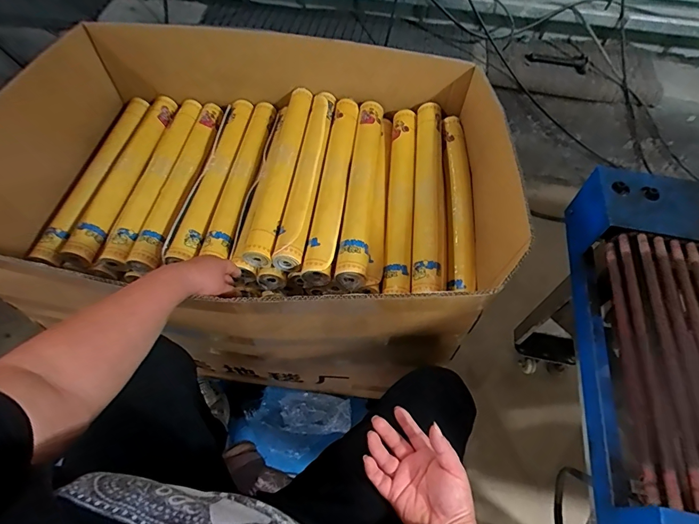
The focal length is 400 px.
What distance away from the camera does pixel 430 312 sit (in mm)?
615

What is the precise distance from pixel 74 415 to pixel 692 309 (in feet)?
2.579

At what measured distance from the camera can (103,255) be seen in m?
0.810

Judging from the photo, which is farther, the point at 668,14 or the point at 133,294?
the point at 668,14

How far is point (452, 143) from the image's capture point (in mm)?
961

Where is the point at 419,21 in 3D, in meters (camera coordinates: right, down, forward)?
(0.254, -0.882, 1.472)

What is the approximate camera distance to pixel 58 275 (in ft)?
1.937

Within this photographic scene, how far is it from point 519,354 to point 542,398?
0.444ft

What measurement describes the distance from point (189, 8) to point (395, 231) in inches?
50.10

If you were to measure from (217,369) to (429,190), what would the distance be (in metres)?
0.659

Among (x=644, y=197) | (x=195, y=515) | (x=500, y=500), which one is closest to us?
(x=195, y=515)

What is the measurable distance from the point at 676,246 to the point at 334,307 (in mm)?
532

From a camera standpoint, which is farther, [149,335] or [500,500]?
[500,500]

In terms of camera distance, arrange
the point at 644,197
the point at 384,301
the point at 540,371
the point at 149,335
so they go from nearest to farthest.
the point at 149,335 → the point at 384,301 → the point at 644,197 → the point at 540,371

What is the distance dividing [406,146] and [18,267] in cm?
77.5

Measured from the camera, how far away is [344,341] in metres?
0.713

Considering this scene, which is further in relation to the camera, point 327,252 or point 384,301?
point 327,252

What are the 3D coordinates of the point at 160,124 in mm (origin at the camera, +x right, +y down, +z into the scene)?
(-479, -348, 1018)

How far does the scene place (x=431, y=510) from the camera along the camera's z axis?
45.6 cm

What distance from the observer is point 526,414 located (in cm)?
116.9

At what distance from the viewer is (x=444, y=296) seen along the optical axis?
58.1 centimetres

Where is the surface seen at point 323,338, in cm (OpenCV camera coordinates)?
(-4.5, 13.2, 69.4)

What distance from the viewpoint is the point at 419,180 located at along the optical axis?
921mm
